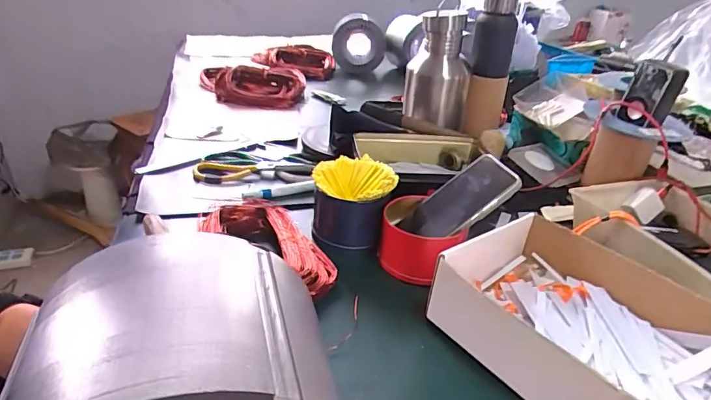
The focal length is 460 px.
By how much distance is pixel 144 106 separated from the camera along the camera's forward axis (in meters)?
1.854

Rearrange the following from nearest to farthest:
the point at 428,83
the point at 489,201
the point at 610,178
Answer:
1. the point at 489,201
2. the point at 610,178
3. the point at 428,83

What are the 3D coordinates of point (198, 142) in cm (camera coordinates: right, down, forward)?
(-29.9, -10.8, 86.9)

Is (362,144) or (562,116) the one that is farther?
(562,116)

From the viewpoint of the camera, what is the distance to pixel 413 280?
547mm

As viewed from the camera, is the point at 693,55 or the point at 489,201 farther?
the point at 693,55

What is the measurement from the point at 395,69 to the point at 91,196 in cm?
143.4

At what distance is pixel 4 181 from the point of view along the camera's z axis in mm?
2014

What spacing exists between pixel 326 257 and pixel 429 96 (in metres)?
0.439

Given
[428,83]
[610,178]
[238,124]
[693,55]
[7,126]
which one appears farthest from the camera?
[7,126]

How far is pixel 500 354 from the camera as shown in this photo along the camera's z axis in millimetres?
423

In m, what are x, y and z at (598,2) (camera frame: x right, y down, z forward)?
(1.299, -1.052, 2.437)

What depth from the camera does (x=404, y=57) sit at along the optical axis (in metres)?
1.508

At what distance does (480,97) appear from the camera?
3.218ft

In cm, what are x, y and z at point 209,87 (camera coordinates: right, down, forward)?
(-37.9, -29.1, 118.3)

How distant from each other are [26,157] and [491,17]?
2037 millimetres

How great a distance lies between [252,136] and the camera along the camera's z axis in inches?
42.49

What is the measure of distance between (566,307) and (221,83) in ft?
3.088

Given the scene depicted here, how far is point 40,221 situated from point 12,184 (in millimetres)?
231

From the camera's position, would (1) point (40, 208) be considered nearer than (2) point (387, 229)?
No

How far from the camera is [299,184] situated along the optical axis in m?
0.719

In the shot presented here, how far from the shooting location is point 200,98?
1.155 m

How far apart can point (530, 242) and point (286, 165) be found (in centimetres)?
40.8
